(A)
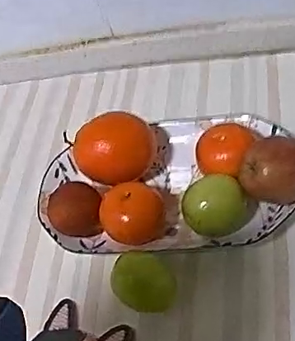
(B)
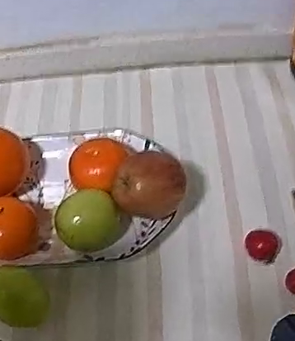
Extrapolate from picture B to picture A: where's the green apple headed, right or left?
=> right
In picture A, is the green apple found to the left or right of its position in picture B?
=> right
